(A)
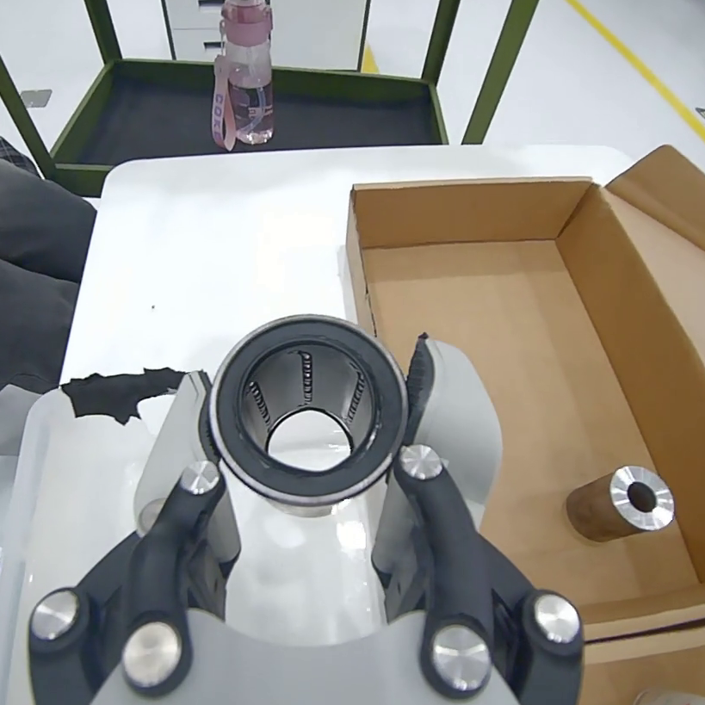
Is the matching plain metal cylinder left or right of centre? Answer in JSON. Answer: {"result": "right"}
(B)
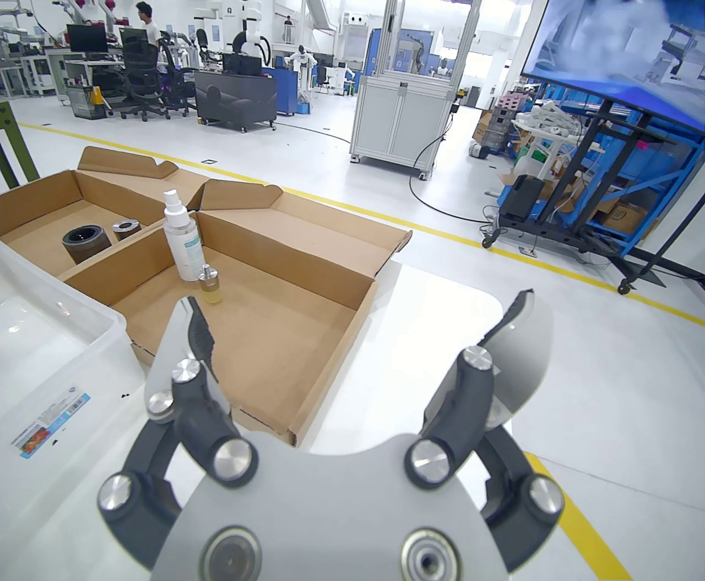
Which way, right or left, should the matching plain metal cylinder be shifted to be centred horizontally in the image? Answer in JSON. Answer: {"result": "right"}
